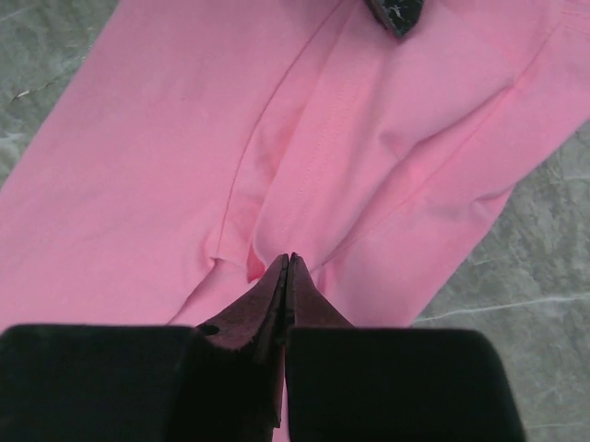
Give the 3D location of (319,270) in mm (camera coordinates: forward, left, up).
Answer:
(207, -10, -29)

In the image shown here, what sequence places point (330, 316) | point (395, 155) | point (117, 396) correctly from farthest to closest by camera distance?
point (395, 155), point (330, 316), point (117, 396)

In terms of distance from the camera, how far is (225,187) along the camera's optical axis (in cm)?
19.8

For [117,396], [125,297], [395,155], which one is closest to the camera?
[117,396]

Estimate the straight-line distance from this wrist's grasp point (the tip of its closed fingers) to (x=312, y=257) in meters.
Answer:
0.041

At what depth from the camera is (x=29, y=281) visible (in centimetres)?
20.8

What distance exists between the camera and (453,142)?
0.197 m

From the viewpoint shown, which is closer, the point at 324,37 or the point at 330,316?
the point at 330,316

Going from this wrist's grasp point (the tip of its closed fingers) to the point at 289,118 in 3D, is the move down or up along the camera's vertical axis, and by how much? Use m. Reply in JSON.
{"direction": "up", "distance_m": 0.073}

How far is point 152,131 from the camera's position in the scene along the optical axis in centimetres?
19.5

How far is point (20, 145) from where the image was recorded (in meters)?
0.198

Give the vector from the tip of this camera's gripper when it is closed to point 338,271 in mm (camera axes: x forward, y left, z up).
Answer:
(64, -27, -12)

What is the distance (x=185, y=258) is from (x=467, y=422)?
0.637ft

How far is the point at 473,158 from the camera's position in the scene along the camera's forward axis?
198 millimetres

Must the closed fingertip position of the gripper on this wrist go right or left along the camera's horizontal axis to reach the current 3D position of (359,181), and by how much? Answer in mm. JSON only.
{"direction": "right", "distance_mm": 33}

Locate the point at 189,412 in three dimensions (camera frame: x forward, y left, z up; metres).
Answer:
(0.034, 0.011, -0.018)

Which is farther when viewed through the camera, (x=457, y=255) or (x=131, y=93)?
(x=457, y=255)

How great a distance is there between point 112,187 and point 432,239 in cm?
18.5

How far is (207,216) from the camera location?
202 millimetres

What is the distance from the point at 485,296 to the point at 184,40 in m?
0.231

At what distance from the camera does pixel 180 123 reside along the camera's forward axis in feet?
0.638

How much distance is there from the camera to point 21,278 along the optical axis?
0.680 ft

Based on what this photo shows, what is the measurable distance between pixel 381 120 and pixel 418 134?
0.021m

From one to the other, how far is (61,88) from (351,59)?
0.157 metres

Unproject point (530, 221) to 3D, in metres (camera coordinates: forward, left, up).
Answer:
(0.219, -0.139, -0.001)

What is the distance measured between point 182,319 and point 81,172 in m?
0.100

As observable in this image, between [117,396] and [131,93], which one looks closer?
[117,396]
